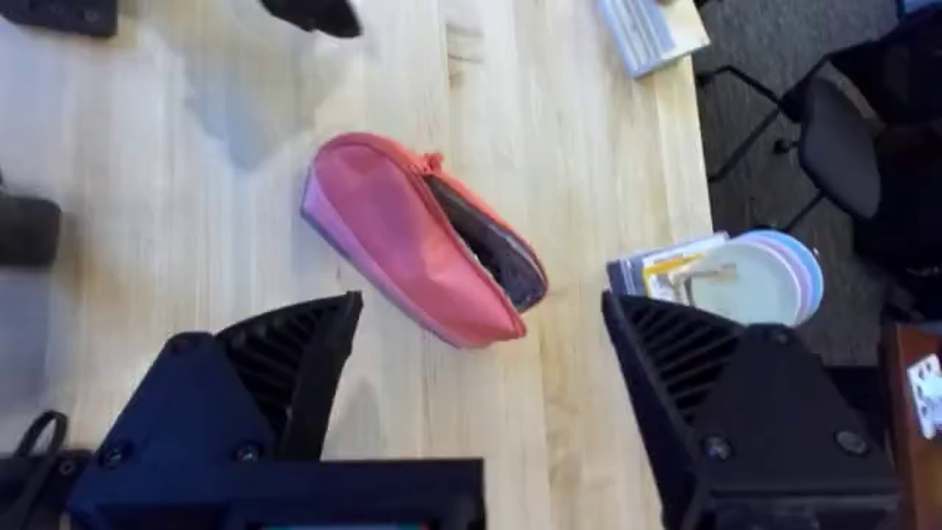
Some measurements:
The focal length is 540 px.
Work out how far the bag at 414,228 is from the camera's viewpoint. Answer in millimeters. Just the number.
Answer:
432
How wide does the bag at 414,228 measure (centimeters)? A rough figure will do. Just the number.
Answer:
12
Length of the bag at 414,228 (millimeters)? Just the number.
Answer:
228
